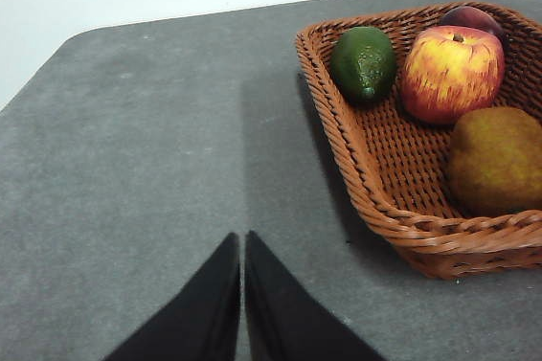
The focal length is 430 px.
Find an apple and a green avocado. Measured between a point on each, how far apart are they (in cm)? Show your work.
Apple: at (451, 73), depth: about 30.3 cm
Green avocado: at (362, 64), depth: about 35.5 cm
Gap across the image: about 5.0 cm
Depth gap = 35.5 - 30.3 = 5.2 cm
Distance = sqrt(gap across the image^2 + depth gap^2) = sqrt(5.0^2 + 5.2^2) = 7.2 cm
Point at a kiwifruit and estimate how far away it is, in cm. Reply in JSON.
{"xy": [496, 159], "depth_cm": 23.8}
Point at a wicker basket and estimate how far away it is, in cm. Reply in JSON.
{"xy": [360, 159], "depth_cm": 23.5}
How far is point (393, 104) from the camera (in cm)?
37.4
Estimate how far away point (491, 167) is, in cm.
23.8
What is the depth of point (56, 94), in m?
0.511
